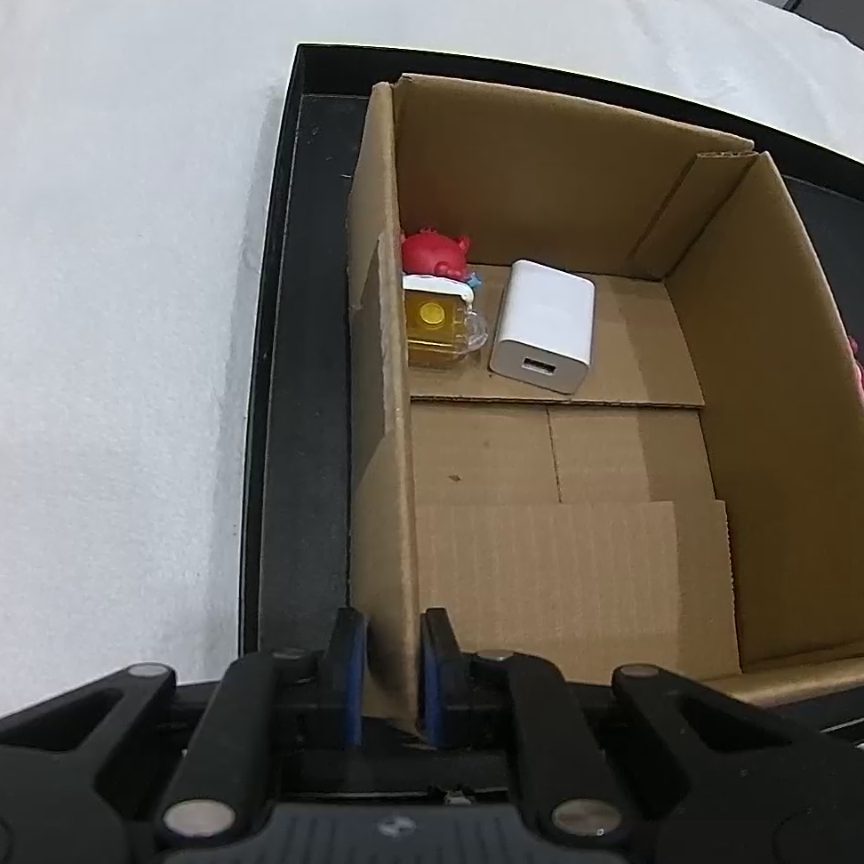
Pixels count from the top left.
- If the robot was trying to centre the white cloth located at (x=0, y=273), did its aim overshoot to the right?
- Yes.
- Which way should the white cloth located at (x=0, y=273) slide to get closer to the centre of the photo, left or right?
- Right.
